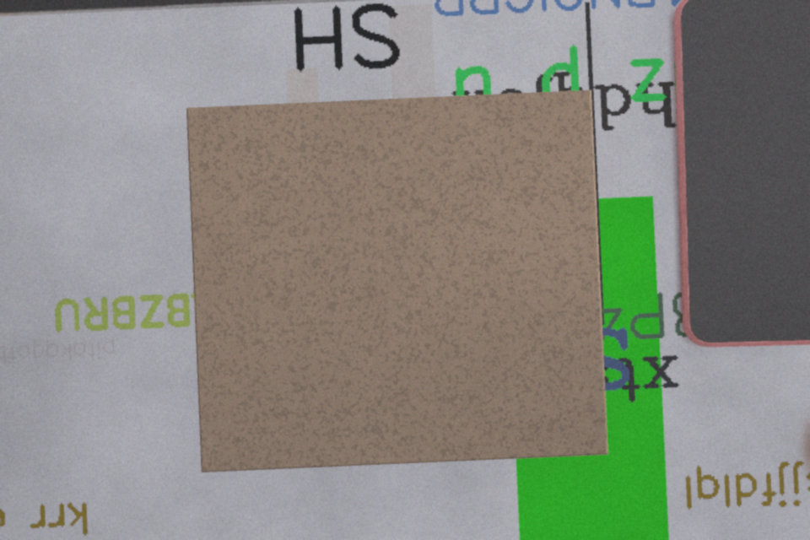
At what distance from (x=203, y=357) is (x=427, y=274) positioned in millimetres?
97

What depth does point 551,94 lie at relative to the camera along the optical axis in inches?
26.55

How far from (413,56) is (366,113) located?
0.062 meters

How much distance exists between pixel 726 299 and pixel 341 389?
0.174 metres

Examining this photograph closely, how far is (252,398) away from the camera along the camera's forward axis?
67.2 cm

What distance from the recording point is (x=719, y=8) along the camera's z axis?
718 mm

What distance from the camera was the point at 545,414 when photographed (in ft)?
2.203

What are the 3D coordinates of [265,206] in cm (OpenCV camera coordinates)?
(-5.7, -2.6, 67.3)

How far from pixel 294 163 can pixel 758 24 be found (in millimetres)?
213

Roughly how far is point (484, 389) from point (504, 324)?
28 millimetres

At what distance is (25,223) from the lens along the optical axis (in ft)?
2.376

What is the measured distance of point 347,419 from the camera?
672mm

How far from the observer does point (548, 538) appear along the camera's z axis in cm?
72.1

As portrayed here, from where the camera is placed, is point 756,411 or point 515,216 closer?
point 515,216

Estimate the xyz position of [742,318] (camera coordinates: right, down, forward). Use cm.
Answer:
(14.6, 2.1, 71.5)

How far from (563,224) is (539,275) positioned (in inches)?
0.91

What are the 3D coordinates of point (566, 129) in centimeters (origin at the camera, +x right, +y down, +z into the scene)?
(6.6, -5.7, 67.4)

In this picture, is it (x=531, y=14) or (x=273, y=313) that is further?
(x=531, y=14)

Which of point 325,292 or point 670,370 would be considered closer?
point 325,292

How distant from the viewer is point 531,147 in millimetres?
674

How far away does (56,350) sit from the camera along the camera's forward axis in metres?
0.723
